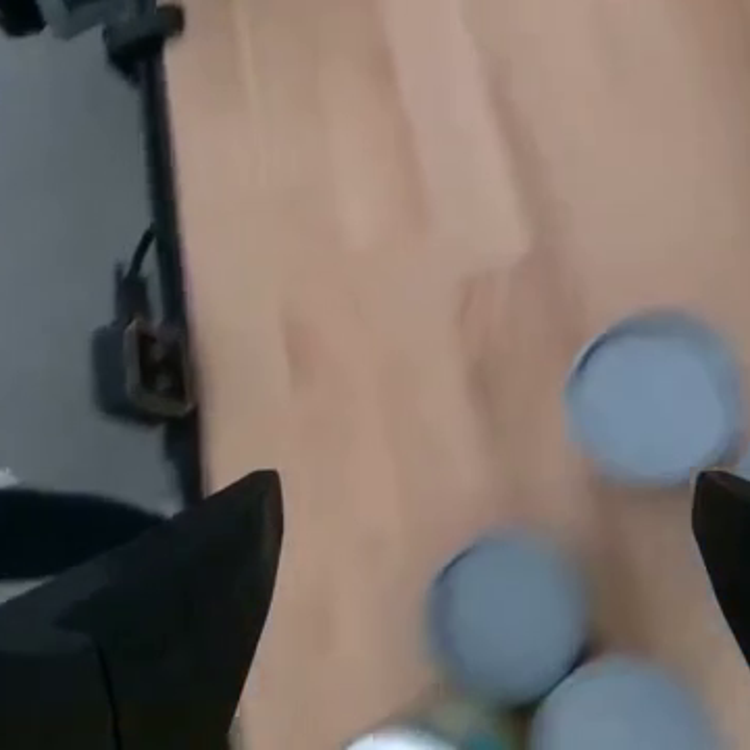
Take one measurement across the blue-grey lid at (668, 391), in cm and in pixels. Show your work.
True size ~ 6.3 cm
Edges: (584, 448), (728, 352)
Size in pixels = sqrt((728 - 584)**2 + (448 - 352)**2) = 173 px
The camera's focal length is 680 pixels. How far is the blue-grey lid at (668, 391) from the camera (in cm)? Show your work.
Distance = focal length * true size / size in pixels = 680 * 6.3 / 173 = 24.8 cm
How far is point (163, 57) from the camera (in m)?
0.444
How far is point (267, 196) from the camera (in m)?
0.390
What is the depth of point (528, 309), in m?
0.329
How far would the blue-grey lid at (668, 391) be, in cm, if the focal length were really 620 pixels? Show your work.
Distance = focal length * true size / size in pixels = 620 * 6.3 / 173 = 22.6 cm
